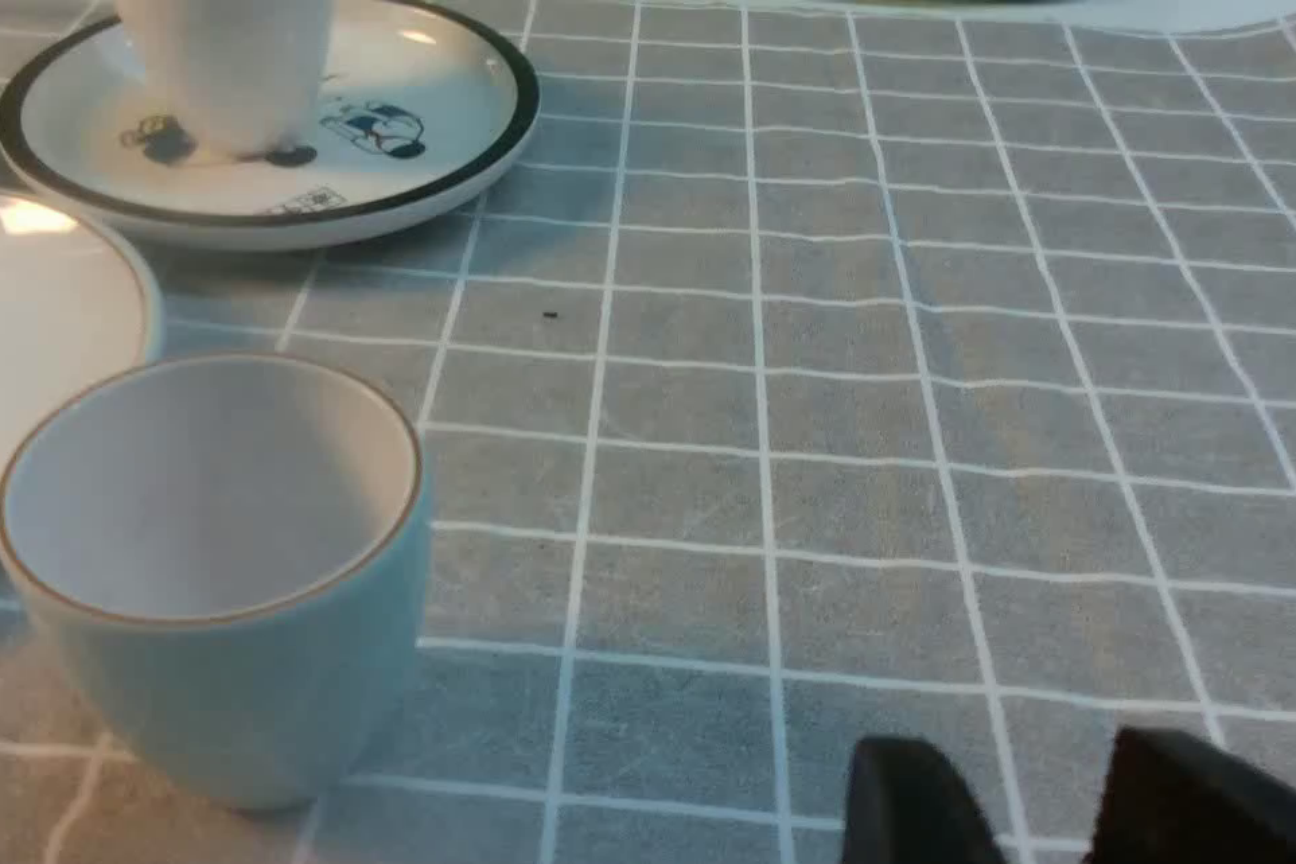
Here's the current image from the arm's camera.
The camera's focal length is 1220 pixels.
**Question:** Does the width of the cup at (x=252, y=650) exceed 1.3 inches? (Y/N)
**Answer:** Y

